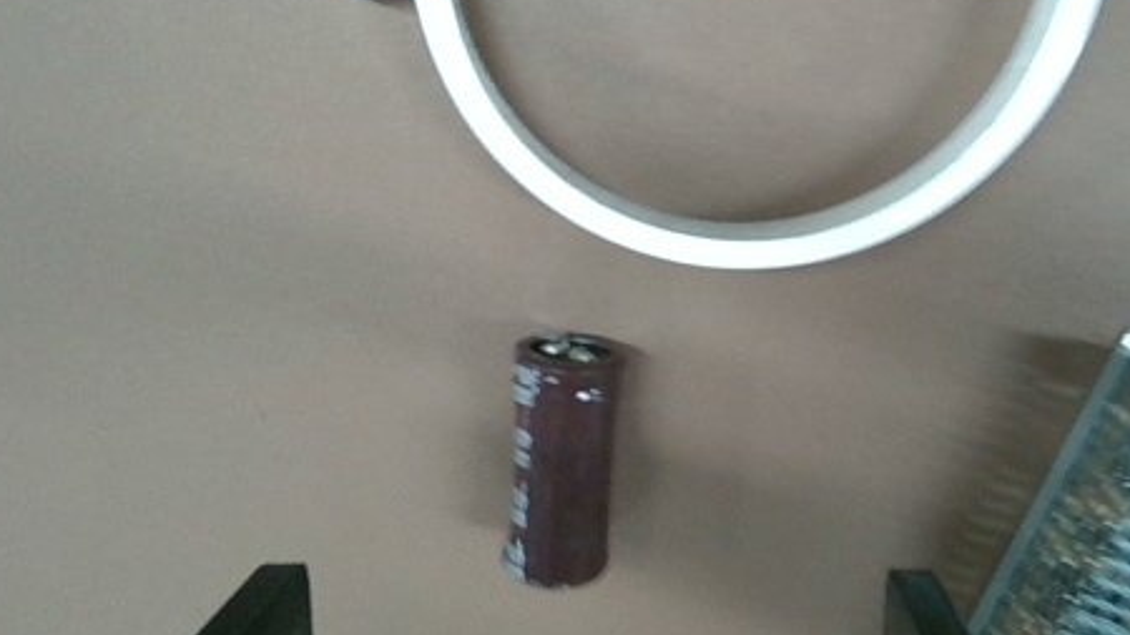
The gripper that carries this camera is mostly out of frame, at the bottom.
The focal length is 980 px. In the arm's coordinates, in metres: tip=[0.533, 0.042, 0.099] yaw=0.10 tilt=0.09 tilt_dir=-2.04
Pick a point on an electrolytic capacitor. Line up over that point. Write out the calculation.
Electrolytic capacitor: pixel (561, 455)
Going straight down, the gripper lands at: (639, 415)
Offset right in the image: about -0.018 m
Offset up in the image: about -0.002 m
Image right, in the arm's axes = (cos(yaw), sin(yaw)) = (cos(0.10), sin(0.10)) = (0.995, 0.100)
Image up, in the arm's axes = (-sin(yaw), cos(yaw)) = (-0.100, 0.995)
Move = offset right * image right + offset up * image up = -0.018 * (0.995, 0.100) + (-0.002) * (-0.100, 0.995) = (-0.018, -0.004) m
Target = tip + move = (0.533, 0.042) + (-0.018, -0.004) = (0.515, 0.038) m
Distance to move = sqrt((-0.018)^2 + (-0.004)^2) = 0.018 m
Lined up to begin with (within 0.02 m)? 0.018 < 0.02, so yes
